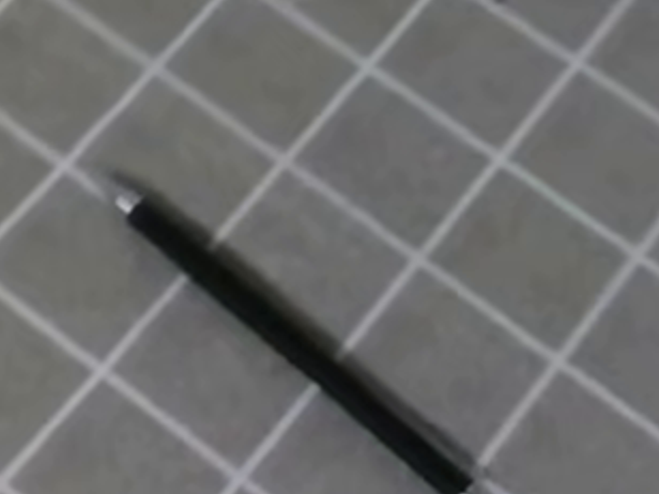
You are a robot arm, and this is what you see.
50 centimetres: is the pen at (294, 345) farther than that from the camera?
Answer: No.
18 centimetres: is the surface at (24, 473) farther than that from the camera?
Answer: Yes.
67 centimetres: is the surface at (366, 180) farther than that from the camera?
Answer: No.
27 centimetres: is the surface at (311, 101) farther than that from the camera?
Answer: Yes.
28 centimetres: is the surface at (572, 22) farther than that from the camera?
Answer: Yes.
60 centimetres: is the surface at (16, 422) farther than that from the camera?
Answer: No.
